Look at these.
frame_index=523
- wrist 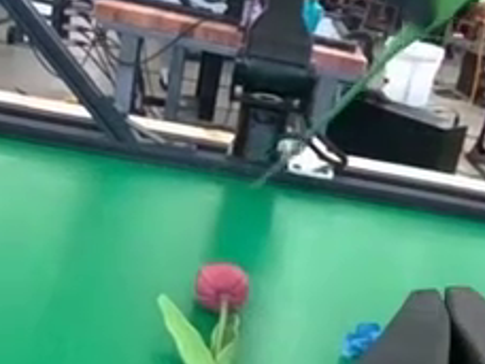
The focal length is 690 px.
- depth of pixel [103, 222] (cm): 59.9
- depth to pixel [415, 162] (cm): 266.4
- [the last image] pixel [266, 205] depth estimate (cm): 69.8
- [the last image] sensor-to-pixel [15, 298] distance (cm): 46.8
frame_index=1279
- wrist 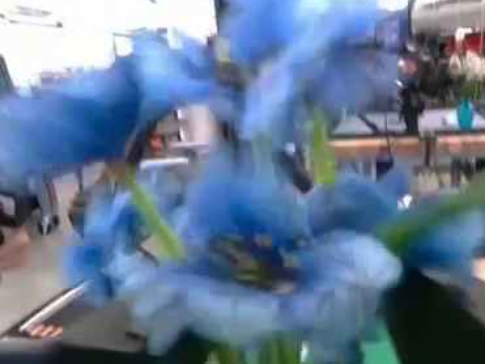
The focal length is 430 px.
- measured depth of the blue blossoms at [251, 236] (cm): 8.2
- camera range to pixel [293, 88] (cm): 8.7
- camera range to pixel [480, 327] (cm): 6.2
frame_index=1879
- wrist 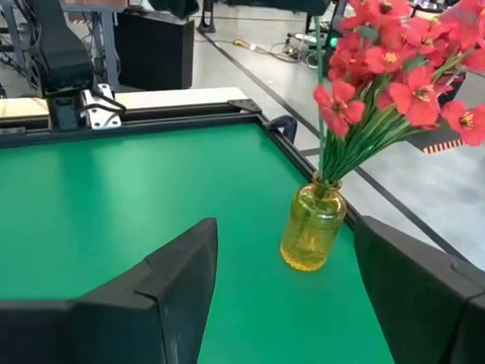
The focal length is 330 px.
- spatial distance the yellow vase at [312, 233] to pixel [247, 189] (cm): 17.2
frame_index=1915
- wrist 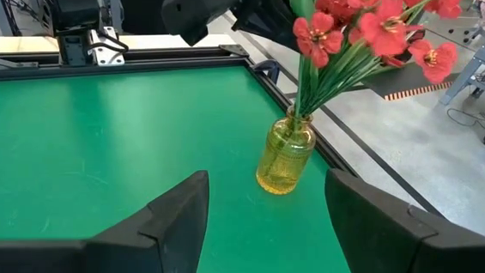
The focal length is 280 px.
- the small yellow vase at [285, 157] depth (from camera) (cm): 37.8
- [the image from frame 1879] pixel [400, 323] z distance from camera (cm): 7.8
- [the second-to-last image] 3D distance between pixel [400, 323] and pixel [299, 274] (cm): 35.3
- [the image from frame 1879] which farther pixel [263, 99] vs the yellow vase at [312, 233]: pixel [263, 99]
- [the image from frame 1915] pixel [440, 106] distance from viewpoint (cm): 259.9
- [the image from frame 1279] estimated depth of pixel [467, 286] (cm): 7.3
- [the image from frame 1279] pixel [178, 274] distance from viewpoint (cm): 8.0
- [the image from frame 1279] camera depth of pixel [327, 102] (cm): 9.0
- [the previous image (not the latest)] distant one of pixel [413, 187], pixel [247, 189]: pixel [413, 187]
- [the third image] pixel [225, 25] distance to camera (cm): 450.0
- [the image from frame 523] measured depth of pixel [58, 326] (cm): 44.4
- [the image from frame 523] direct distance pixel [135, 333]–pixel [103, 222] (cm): 17.0
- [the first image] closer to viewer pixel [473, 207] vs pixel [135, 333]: pixel [135, 333]
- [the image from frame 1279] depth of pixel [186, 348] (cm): 7.4
